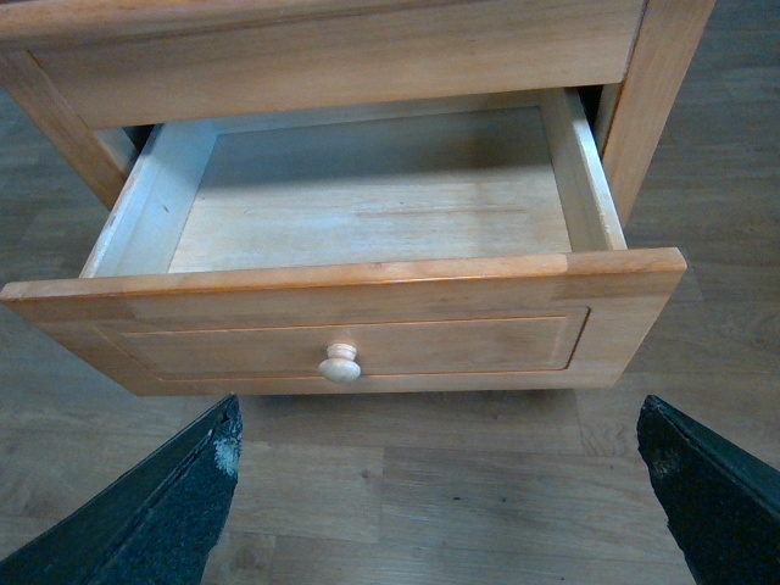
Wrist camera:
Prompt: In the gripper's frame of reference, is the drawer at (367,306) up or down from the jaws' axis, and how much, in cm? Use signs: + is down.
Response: 6.6

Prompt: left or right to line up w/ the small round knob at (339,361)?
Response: left

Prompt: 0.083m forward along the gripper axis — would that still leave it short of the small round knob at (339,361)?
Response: yes

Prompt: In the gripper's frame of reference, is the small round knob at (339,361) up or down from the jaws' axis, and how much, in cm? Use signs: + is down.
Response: 11.4

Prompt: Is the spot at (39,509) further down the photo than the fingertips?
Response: yes

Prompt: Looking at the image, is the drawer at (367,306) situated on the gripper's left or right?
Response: left

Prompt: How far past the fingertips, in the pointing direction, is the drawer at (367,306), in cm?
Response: 15.0

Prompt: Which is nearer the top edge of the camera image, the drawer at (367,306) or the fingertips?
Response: the drawer at (367,306)

